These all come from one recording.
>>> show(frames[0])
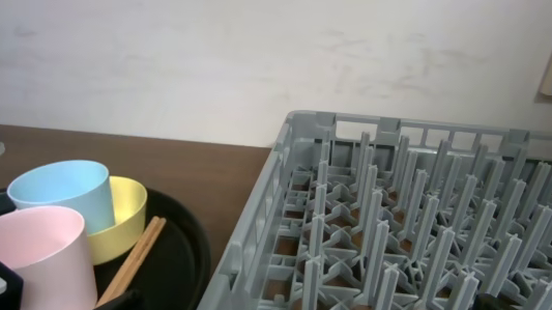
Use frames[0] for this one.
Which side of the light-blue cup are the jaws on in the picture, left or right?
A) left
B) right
B
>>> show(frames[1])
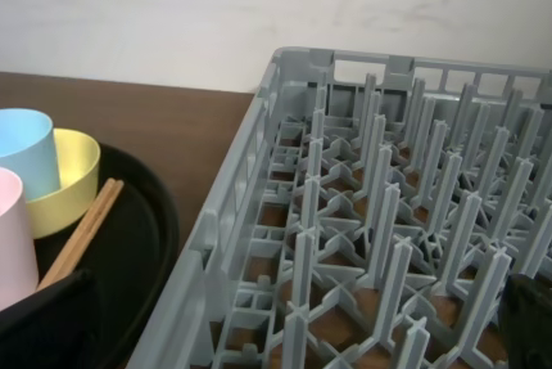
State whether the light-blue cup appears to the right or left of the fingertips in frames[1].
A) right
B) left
B
